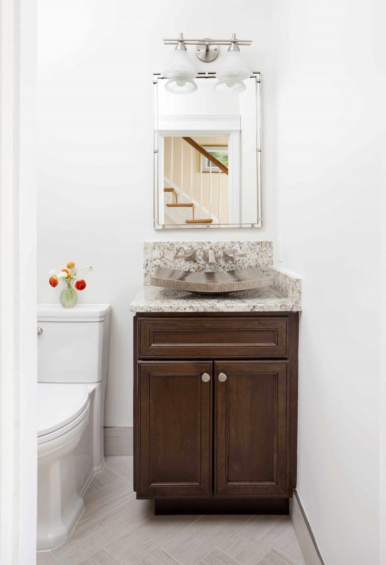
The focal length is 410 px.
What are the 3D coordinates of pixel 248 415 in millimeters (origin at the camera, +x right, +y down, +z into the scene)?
(216, 520, 1597)

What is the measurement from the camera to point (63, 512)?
5.19ft

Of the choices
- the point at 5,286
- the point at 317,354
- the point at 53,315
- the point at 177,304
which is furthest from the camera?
the point at 53,315

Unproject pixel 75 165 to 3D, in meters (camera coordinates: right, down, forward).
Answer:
(-0.61, -0.60, 2.11)

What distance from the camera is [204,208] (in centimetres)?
210

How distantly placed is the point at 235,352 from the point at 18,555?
3.77 feet

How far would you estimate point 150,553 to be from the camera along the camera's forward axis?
1472 mm

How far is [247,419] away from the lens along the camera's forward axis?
5.24 ft

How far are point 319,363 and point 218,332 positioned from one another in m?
0.42

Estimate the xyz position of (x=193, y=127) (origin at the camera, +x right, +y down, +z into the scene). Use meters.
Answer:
(0.00, -0.79, 2.08)

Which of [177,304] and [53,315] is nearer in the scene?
[177,304]

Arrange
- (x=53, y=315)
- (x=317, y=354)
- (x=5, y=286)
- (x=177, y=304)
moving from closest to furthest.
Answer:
(x=5, y=286)
(x=317, y=354)
(x=177, y=304)
(x=53, y=315)

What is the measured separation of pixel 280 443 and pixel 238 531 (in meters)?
0.38

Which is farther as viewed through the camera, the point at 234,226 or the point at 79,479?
the point at 234,226

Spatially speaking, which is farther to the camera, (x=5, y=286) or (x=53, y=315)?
(x=53, y=315)

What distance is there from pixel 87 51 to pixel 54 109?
34 cm

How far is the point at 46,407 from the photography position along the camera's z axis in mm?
1596

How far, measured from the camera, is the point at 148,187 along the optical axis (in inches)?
83.4

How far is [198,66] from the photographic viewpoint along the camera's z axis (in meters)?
2.10

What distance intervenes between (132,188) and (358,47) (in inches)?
53.5

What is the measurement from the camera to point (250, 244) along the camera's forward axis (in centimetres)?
213

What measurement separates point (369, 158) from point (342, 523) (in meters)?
0.93

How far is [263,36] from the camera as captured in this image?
6.88 ft
